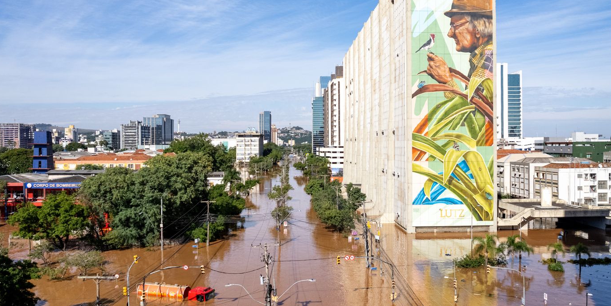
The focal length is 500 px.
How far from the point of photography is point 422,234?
52201 mm

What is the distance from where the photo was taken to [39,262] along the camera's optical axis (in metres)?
41.0

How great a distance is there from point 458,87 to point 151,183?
32221 millimetres

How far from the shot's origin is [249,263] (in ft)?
135

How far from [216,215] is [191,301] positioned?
2754 centimetres

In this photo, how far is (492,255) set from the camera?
38.4 metres

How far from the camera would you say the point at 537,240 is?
51.7 meters

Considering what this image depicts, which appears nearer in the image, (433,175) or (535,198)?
(433,175)

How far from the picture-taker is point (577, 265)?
41091mm

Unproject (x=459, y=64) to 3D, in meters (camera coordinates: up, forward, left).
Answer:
(9.21, 52.45, -15.97)

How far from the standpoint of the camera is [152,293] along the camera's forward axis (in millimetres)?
31797

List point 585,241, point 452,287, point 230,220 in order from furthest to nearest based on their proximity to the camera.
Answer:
point 230,220
point 585,241
point 452,287

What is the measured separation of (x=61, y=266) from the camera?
3740 cm

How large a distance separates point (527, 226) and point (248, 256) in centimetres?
3238

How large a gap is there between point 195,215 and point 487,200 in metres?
31.7

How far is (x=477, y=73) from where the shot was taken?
172ft

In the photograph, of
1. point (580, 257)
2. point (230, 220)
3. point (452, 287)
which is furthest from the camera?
point (230, 220)

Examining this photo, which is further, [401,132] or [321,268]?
[401,132]

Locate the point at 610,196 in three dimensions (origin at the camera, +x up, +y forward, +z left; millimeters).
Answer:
(-5547, 64334, -38590)

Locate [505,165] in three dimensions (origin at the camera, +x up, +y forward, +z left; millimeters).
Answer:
(-1987, 80113, -31647)

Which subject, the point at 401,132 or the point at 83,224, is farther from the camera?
the point at 401,132

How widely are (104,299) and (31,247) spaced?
1899cm

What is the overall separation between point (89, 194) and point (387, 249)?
1085 inches
